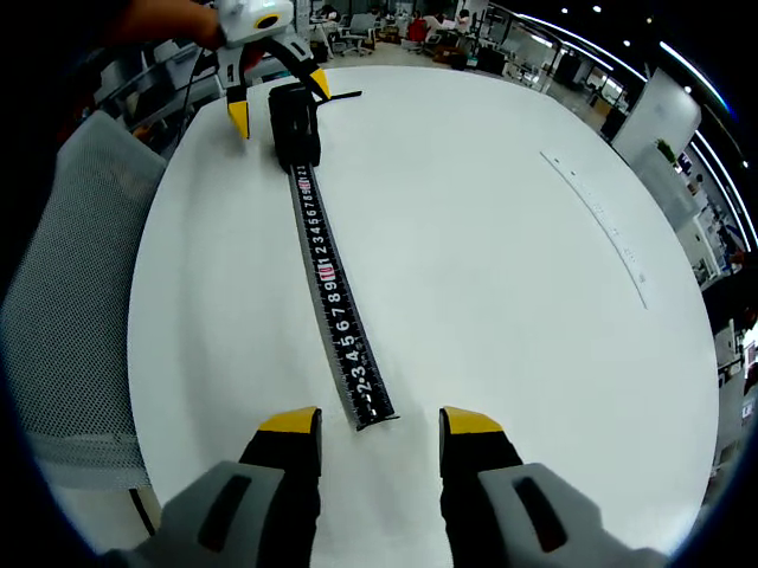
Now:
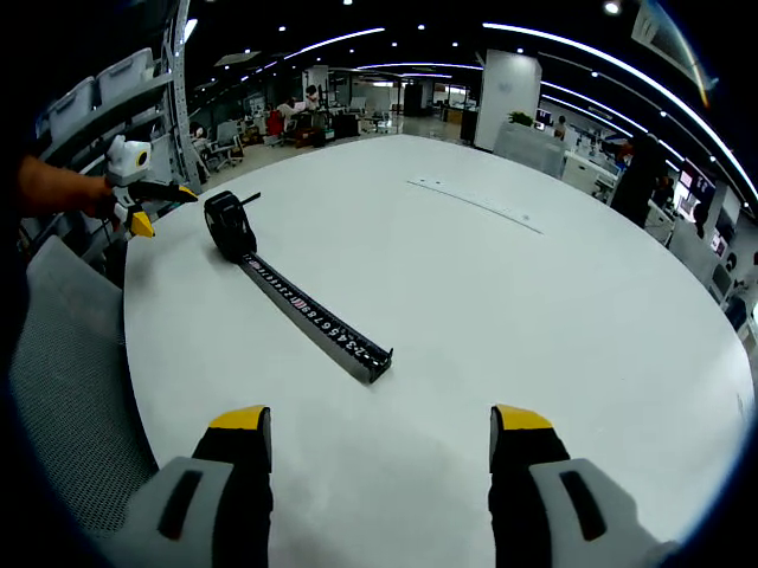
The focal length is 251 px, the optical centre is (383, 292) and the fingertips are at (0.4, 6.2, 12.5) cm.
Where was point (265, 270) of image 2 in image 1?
[313, 199]
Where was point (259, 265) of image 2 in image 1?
[310, 189]
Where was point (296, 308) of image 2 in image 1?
[319, 278]
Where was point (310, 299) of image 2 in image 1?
[342, 273]
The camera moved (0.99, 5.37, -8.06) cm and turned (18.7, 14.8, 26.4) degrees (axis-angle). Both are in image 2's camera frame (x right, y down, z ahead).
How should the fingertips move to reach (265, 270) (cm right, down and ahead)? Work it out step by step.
Match in image 1: (313, 199)
Lens distortion: small
With the camera's turn undone = (313, 199) rotated by (-18.7, -14.8, -26.4) degrees = (223, 335)
Disparity in y = 335 - 270 = 65 px
Pixels from centre = 335 - 292 = 43 px
Depth = (focal length * move down - pixels from centre * move ahead) / disparity = (251 * 5.37 - 43 * (-8.06)) / 65 = (1347.87 - (-346.58)) / 65 = 1694.45 / 65 = 26.1 cm
Right of the camera ~ -13.3 cm
Down from the camera ~ -2.5 cm
Offset = (right, down, depth) - fingertips = (-13.3, -2.5, 26.1) - (0.4, 6.2, 12.5) = (-13.7, -8.7, 13.6) cm
If I closed now, would that point be between the fingertips? no
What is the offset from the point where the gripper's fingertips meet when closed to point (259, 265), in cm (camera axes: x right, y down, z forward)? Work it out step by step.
Match in image 1: (310, 189)
Lens distortion: small
With the camera's turn undone = (310, 189) rotated by (-18.7, -14.8, -26.4) degrees = (216, 327)
Disparity in y = 327 - 265 = 62 px
Pixels from centre = 327 - 292 = 35 px
Depth = (focal length * move down - pixels from centre * move ahead) / disparity = (251 * 5.37 - 35 * (-8.06)) / 62 = (1347.87 - (-282.1)) / 62 = 1629.97 / 62 = 26.3 cm
Right of the camera ~ -14.3 cm
Down from the camera ~ -3.1 cm
Offset = (right, down, depth) - fingertips = (-14.3, -3.1, 26.3) - (0.4, 6.2, 12.5) = (-14.7, -9.3, 13.8) cm
If I closed now, would that point be between the fingertips? no
